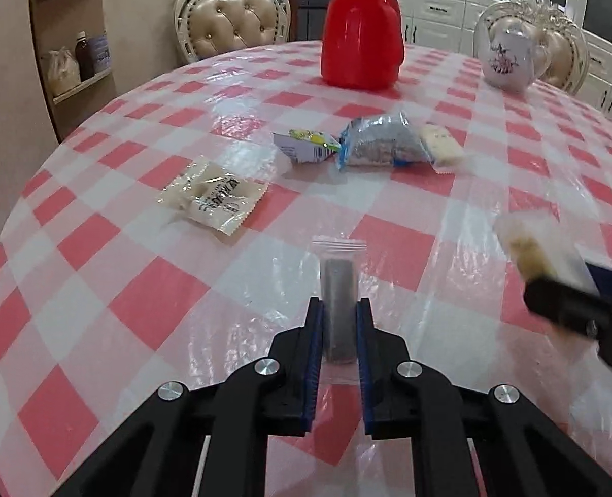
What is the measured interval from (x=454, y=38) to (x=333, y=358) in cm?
236.0

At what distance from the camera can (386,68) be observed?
429mm

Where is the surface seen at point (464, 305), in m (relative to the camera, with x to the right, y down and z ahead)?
(0.095, 0.036, 0.170)

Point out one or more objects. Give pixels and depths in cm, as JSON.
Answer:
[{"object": "red thermos jug", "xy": [361, 30], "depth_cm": 38.6}, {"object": "grey-blue bag", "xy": [382, 143], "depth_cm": 26.2}, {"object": "round table", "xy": [569, 177], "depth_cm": 27.0}, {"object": "pale cracker packet", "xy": [439, 143], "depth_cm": 28.1}, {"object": "white packet", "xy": [214, 197], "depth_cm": 23.3}, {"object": "white flowered teapot", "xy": [511, 59], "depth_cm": 46.0}]

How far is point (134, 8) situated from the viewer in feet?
2.62

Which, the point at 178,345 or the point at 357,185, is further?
the point at 357,185

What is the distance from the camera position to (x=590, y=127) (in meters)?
0.42

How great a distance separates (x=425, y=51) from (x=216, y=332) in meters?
0.97

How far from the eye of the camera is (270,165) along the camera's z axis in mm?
289

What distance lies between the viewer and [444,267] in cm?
19.2

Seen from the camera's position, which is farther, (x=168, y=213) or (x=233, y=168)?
(x=233, y=168)

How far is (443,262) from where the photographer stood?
19.5cm

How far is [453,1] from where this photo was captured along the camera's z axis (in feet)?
4.78

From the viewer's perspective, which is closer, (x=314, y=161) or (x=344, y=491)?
(x=344, y=491)

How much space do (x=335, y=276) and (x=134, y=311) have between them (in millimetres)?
135

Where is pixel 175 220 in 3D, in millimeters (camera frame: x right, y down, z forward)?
(-106, -21, 238)

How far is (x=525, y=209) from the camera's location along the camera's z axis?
230 mm

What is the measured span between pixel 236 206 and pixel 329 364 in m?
0.15
